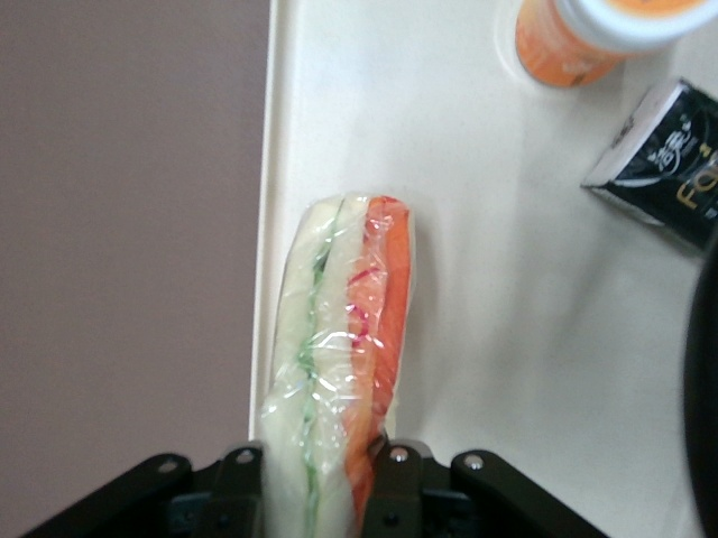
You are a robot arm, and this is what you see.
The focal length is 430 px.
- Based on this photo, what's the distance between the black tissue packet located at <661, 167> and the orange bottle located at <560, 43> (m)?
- 0.068 metres
